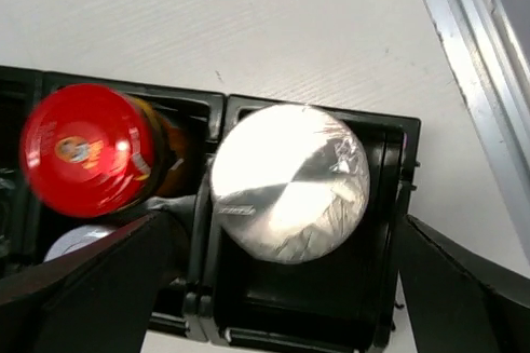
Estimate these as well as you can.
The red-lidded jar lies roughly 11.3 cm from the fingertips.
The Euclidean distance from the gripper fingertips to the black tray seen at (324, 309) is 21.0 cm.
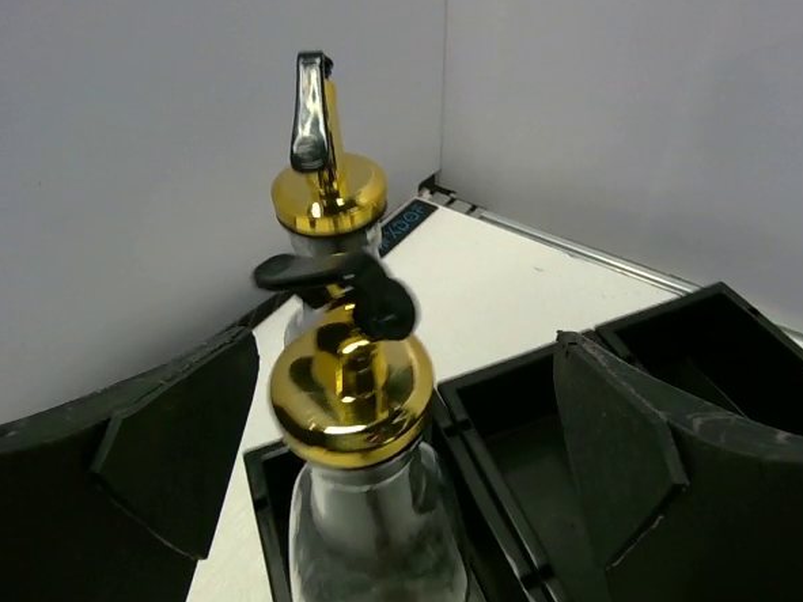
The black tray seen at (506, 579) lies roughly 18.6 cm from the fingertips.
